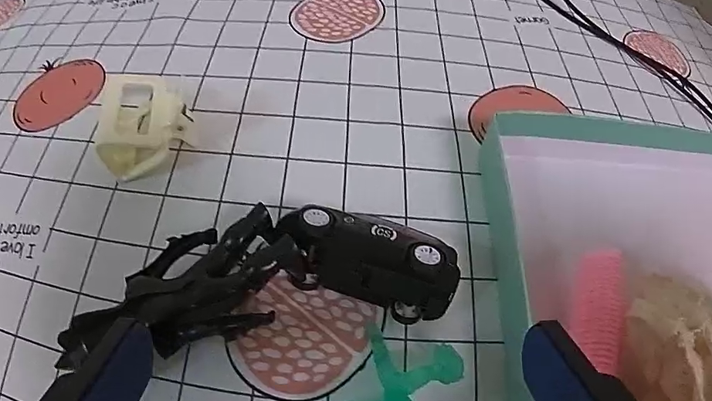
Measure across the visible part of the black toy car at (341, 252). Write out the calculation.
Physical span ≈ 7.1 cm
Endpoints: (275, 228), (455, 293)
Apparent span = sqrt((455 - 275)^2 + (293 - 228)^2) = 191 px
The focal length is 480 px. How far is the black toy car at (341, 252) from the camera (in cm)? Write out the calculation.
Depth = focal length * physical span / apparent span = 480 * 7.1 / 191 = 17.8 cm
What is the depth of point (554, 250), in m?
0.200
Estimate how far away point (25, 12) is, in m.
0.323
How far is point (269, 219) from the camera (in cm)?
18.5
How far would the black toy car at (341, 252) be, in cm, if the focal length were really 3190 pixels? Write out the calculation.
Depth = focal length * physical span / apparent span = 3190 * 7.1 / 191 = 118.6 cm
